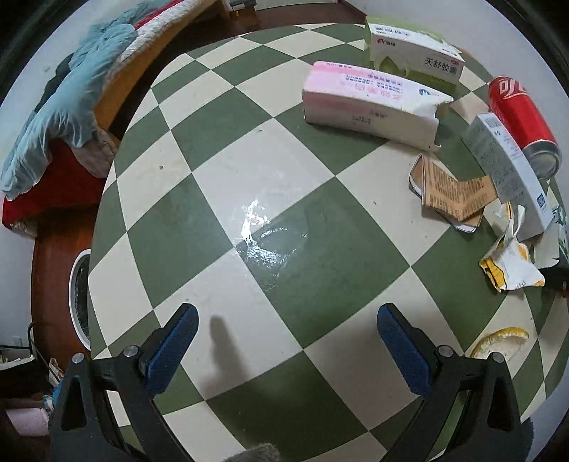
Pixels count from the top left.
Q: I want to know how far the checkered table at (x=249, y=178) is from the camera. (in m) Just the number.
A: 0.143
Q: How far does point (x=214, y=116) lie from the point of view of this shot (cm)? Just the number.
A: 16.7
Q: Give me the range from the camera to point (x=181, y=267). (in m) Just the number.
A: 0.134
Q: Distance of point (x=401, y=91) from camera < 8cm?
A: No
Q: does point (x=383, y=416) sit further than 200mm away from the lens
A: No
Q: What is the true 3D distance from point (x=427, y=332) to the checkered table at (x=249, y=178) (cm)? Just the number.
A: 15.1
